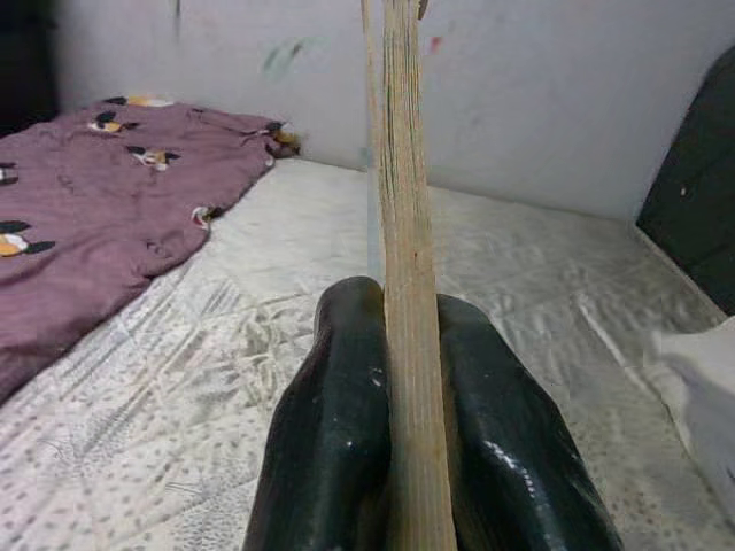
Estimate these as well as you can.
how far away is the spot at pixel <427, 348> from the camera in this shot
(Unit: inches) Roughly is fine. Answer in JSON.
Answer: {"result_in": 3}
What's the spatial distance between the spot at pixel <427, 348> and the spot at pixel <264, 382>? (Unit: inches) Roughly is fine. Answer in JSON.
Answer: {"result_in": 23}
Is the distance from the camera to the spot at pixel <264, 382> greater than the distance to the spot at pixel <254, 246>? Answer in JSON.
Answer: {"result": false}
How far is the spot at pixel <625, 240> beyond the spot at pixel <414, 247> as seen from the camera? (Unit: inches) Roughly is fine. Answer in JSON.
Answer: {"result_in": 46}
How far is the spot at pixel <291, 292> from me, looking through this camera? (Unit: inches) Roughly is fine. Answer in JSON.
Answer: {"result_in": 31}
